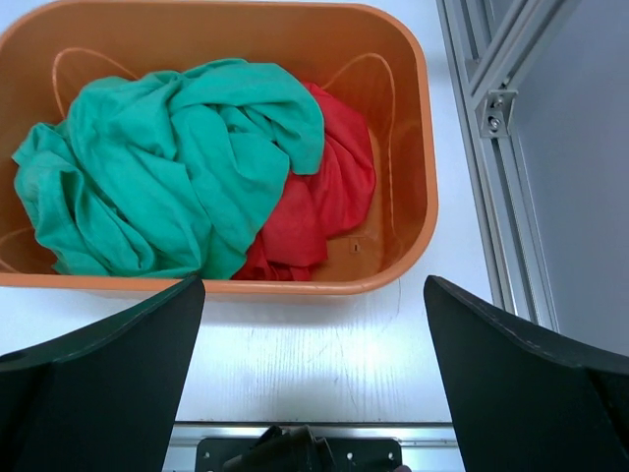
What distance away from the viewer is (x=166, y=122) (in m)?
0.34

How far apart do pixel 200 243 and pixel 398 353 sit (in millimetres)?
239

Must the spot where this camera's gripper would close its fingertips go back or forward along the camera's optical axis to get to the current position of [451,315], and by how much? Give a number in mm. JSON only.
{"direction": "back", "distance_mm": 28}

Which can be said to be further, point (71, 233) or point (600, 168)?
point (600, 168)

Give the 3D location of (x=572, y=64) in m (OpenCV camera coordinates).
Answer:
(0.265, -0.182, 0.391)

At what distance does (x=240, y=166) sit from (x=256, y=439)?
10.27 inches

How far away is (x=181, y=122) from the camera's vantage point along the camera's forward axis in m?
0.34

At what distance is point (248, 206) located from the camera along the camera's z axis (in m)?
0.34

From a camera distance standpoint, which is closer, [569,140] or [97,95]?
[97,95]

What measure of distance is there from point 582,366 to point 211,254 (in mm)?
306

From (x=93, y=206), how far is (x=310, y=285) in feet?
0.67

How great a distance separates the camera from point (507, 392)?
0.09m

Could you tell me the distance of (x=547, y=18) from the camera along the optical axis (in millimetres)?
349

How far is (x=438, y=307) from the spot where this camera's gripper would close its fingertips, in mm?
47

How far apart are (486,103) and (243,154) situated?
303mm

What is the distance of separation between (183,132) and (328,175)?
0.14m

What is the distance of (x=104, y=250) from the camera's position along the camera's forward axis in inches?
12.45

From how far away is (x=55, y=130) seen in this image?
1.269ft

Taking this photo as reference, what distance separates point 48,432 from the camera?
66 millimetres

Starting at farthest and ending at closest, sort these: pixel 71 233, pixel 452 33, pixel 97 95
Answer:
pixel 452 33 → pixel 97 95 → pixel 71 233

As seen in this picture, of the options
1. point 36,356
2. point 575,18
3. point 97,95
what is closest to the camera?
point 36,356

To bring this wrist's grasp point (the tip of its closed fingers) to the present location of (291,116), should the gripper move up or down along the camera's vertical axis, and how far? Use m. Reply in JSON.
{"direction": "up", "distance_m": 0.131}

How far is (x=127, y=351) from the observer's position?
91 millimetres

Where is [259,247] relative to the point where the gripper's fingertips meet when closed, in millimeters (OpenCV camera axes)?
(-51, -12, 210)

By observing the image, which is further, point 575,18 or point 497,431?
point 575,18

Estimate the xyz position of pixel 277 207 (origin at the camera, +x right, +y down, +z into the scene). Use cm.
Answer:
(-3.5, -3.0, 35.1)

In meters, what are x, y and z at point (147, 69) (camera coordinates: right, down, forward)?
(-0.188, -0.192, 0.425)
